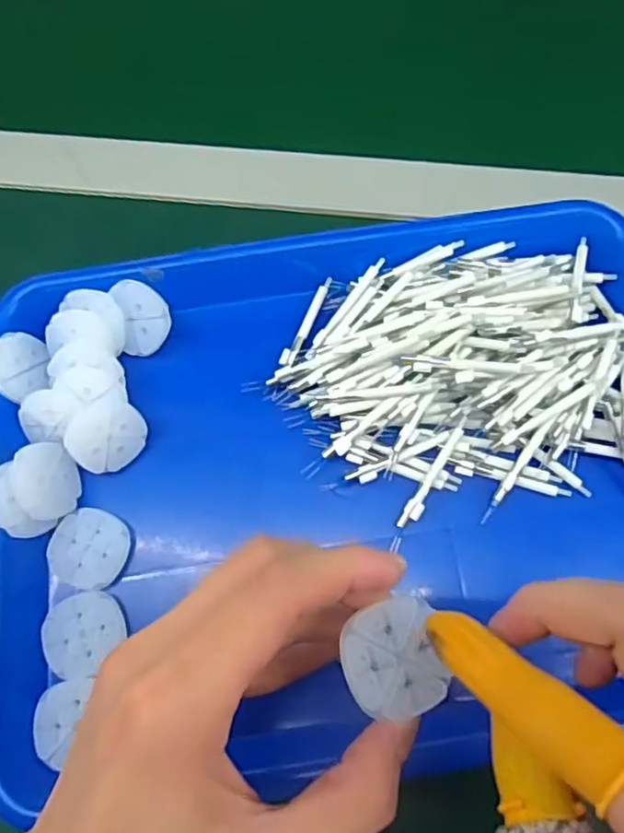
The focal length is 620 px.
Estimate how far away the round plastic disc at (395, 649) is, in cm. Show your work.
Endpoints: (400, 592), (400, 722)
Actual size ≈ 4.1 cm
Apparent size = 722 - 592 = 130 px
Distance = focal length · actual size / apparent size = 620 · 4.1 / 130 = 19.6 cm
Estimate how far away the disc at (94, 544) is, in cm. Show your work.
Endpoints: (46, 550), (131, 550)
Actual size ≈ 3.9 cm
Apparent size = 131 - 46 = 85 px
Distance = focal length · actual size / apparent size = 620 · 3.9 / 85 = 28.4 cm
